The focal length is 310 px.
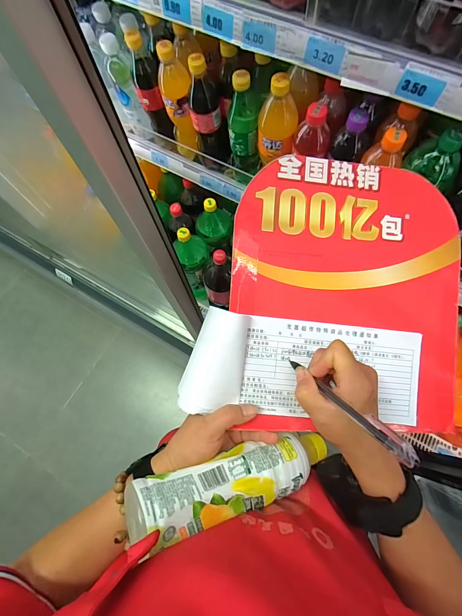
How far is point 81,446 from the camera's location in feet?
4.189

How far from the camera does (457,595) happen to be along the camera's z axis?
26.3 centimetres

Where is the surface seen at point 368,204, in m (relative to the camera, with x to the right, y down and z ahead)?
(0.153, -0.116, 0.342)

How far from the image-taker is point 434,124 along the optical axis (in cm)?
55.9

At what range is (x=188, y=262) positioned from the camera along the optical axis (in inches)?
33.22

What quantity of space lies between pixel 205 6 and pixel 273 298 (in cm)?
45.1

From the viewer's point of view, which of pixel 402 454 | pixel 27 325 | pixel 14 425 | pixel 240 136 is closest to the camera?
pixel 402 454

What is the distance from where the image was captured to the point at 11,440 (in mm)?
1233

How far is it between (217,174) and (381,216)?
0.511 m

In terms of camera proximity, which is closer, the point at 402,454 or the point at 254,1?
the point at 402,454

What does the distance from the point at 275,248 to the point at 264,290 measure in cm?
4.6

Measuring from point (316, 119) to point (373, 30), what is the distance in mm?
124

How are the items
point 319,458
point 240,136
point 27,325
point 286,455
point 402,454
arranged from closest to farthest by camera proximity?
point 402,454 < point 286,455 < point 319,458 < point 240,136 < point 27,325

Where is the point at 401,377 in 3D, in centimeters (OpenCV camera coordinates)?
(19.1, 7.8, 34.4)

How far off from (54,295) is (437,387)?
5.124 ft

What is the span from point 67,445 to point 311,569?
1.345 m

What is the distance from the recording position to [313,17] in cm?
39.6

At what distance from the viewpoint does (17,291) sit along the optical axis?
153.1 centimetres

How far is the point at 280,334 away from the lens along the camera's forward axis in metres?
0.323

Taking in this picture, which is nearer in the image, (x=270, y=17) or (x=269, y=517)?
(x=269, y=517)

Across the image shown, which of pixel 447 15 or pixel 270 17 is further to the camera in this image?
pixel 270 17

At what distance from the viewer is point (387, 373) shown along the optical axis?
13.46 inches

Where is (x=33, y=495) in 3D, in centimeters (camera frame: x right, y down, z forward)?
(-78.3, 74.3, 121.6)
